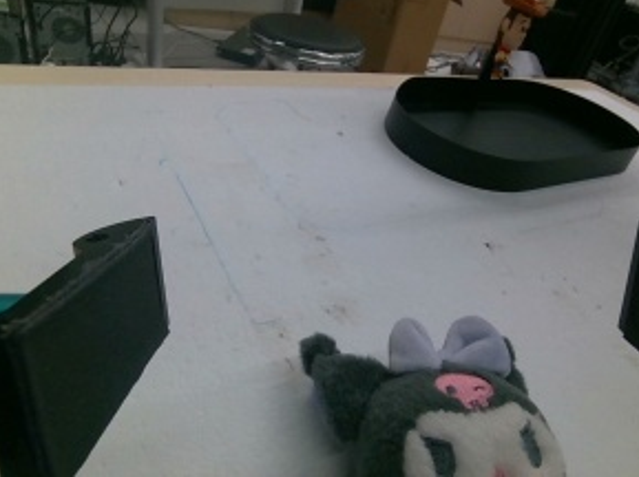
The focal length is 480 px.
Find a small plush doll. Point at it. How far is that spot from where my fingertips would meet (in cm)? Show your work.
Where the fingertips would meet: at (385, 243), depth ≈ 11.4 cm
Small plush doll: at (436, 416), depth ≈ 14.6 cm
Forward = object depth - fingertip depth = 14.6 - 11.4 = 3.2 cm
Right of the fingertips ≈ 1.8 cm
Down from the fingertips ≈ 5.5 cm
Distance = sqrt(forward^2 + right^2 + down^2) = sqrt(3.2^2 + 1.8^2 + 5.5^2) = 6.6 cm
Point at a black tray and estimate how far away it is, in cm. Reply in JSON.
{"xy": [509, 135], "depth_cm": 48.5}
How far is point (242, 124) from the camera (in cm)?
37.5
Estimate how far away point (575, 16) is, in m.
2.450
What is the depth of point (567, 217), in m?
0.374
